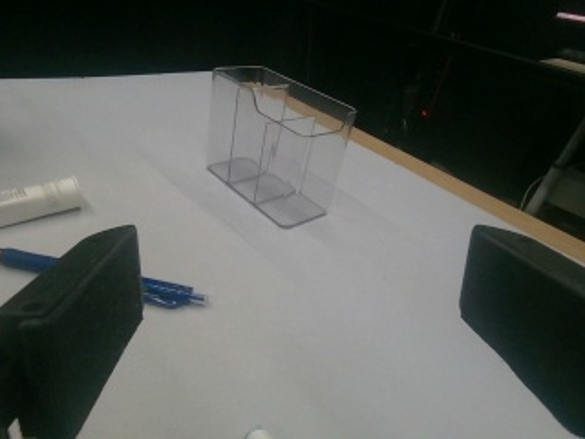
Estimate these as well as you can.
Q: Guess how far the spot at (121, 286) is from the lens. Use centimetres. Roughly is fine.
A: Estimated at 8 cm.
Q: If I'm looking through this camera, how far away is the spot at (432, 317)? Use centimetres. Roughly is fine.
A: It's about 28 cm away.
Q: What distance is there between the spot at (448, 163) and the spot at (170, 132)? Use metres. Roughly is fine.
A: Around 1.94 m.
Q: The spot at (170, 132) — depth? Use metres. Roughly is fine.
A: It's roughly 0.47 m from the lens.
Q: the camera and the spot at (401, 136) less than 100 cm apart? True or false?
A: false
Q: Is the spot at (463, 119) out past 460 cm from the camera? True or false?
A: false
